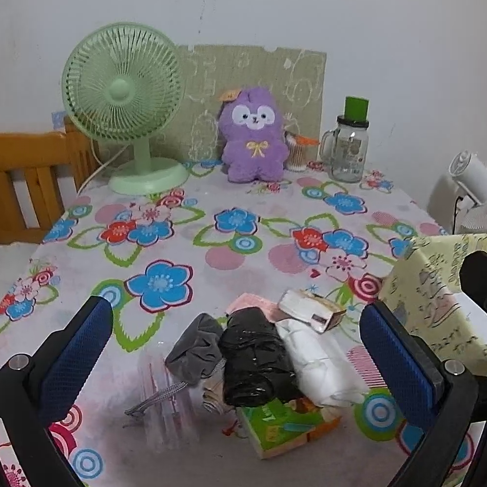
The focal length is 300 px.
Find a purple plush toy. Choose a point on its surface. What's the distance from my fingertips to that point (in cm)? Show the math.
Where the fingertips would meet: at (234, 291), depth: about 13.1 cm
Purple plush toy: at (255, 136), depth: about 59.1 cm
Forward = object depth - fingertip depth = 59.1 - 13.1 = 46.0 cm
Right of the fingertips: about 4.1 cm
Down from the fingertips: about -19.0 cm
Total distance = sqrt(forward^2 + right^2 + down^2) = sqrt(46.0^2 + 4.1^2 + (-19.0)^2) = 49.9 cm
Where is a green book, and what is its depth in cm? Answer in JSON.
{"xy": [281, 426], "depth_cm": 17.7}
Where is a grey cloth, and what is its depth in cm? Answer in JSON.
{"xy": [195, 348], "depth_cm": 21.2}
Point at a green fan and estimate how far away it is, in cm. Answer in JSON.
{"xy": [125, 102], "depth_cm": 43.3}
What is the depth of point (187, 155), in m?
0.722
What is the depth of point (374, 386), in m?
0.223
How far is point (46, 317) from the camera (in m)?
0.284
